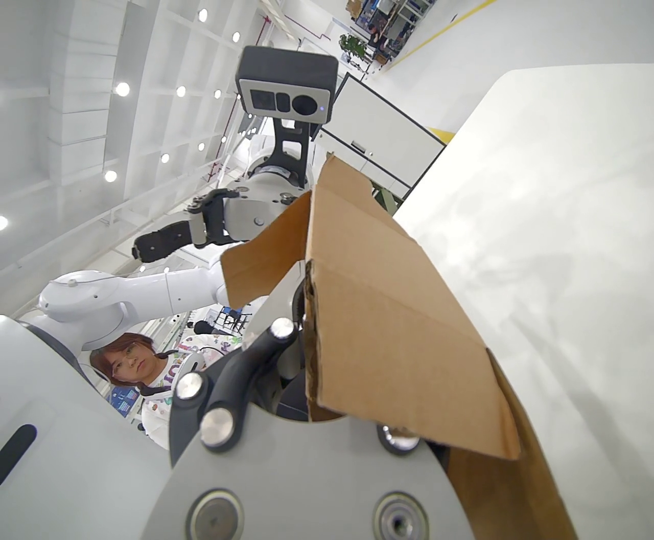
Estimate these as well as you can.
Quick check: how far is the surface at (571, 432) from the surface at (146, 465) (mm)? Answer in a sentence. The real-world distance between the surface at (571, 432) and the surface at (146, 465) is approximately 515 mm.
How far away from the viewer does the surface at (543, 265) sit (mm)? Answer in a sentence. Looking through the camera, the surface at (543, 265) is about 218 mm away.
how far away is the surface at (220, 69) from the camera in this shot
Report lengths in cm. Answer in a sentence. The surface at (220, 69) is at a depth of 515.8 cm.
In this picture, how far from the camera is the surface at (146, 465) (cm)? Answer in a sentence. The surface at (146, 465) appears at a camera distance of 33.4 cm.
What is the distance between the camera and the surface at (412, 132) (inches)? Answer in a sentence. The surface at (412, 132) sits 51.4 in from the camera.
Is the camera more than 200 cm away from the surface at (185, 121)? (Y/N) Y
